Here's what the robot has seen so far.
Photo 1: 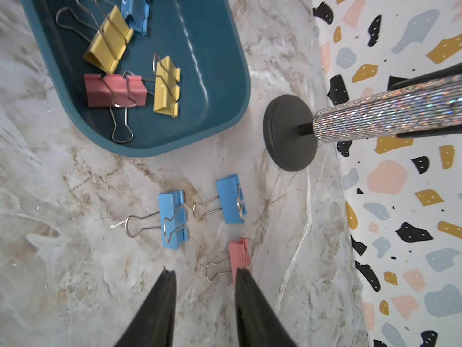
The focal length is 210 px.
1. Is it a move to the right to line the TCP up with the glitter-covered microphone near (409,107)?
yes
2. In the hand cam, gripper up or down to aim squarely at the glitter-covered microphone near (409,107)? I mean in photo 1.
up
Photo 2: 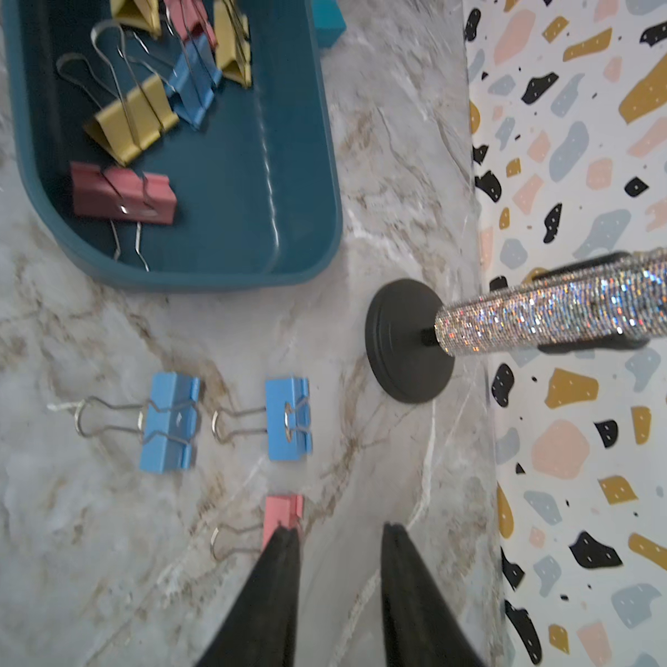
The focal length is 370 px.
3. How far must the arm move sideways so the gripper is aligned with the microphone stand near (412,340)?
right by 6.1 cm
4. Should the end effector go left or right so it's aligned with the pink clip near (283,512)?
left
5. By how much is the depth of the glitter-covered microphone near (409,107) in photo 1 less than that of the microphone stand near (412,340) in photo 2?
17.8 cm
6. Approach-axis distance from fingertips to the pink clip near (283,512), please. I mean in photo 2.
10.6 cm
